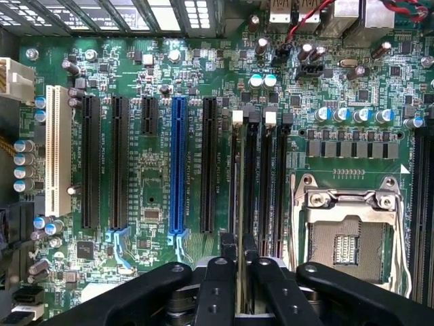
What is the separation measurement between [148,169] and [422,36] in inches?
8.08

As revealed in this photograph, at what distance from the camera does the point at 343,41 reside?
176 millimetres

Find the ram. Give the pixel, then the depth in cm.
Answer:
(239, 177), 18.1 cm

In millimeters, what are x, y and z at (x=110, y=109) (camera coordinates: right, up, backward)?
(-73, 39, -185)

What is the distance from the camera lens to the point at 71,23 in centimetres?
16.9

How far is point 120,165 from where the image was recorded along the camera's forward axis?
18.0 cm

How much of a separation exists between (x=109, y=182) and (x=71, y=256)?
6.1 centimetres

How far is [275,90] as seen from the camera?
0.181 meters

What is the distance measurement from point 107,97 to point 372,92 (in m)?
0.181

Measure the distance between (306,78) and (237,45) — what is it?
5.2cm

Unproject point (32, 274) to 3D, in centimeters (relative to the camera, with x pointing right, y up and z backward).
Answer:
(-12.5, -7.3, -17.8)

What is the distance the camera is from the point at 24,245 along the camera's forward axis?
0.177 m

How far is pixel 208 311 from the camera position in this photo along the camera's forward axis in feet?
0.243

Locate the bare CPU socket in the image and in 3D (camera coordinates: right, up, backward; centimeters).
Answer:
(349, 237), at (9.0, -4.8, -18.0)

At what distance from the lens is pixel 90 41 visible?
183 mm

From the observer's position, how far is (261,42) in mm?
168
